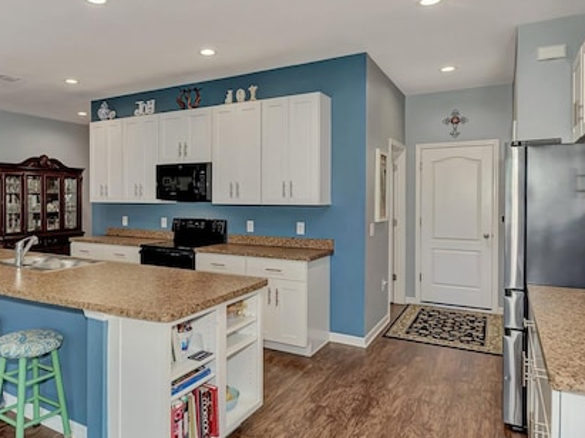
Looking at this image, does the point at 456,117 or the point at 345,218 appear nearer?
the point at 345,218

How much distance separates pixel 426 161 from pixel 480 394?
3170 millimetres

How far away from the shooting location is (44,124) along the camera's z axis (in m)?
7.01

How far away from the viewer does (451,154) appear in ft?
19.2

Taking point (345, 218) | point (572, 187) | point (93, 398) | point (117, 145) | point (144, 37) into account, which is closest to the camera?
point (93, 398)

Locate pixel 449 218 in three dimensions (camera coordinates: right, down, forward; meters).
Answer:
(1.89, -0.02, 5.94)

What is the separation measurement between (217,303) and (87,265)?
1.35 metres

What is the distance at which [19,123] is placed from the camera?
6593mm

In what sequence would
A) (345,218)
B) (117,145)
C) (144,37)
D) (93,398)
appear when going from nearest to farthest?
1. (93,398)
2. (144,37)
3. (345,218)
4. (117,145)

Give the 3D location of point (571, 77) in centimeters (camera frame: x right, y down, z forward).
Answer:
(195, -101, 349)

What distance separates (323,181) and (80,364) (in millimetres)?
2659

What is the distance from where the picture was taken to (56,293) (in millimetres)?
2242

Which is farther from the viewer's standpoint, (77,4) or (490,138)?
(490,138)

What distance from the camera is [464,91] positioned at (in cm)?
575

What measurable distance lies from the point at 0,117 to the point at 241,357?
5.82m

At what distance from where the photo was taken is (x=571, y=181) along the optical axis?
2.79 metres

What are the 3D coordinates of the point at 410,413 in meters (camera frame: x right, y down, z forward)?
(0.75, 1.27, 3.20)

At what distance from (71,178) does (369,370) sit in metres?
5.51

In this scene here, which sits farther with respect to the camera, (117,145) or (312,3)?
(117,145)

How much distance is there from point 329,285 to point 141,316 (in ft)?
9.03

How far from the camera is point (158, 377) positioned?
6.86 ft

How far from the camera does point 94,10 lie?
2975 millimetres

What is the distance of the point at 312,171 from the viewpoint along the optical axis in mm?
4218
